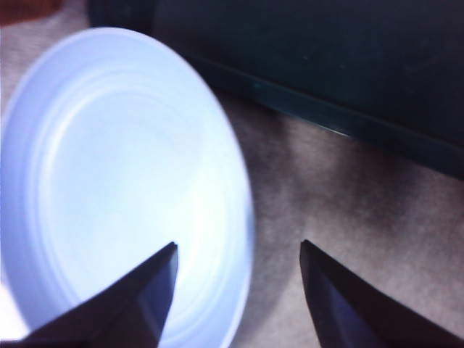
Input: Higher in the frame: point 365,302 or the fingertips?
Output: the fingertips
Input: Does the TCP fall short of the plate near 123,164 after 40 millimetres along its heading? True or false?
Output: true
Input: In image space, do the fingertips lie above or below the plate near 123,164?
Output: below
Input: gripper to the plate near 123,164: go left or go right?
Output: left
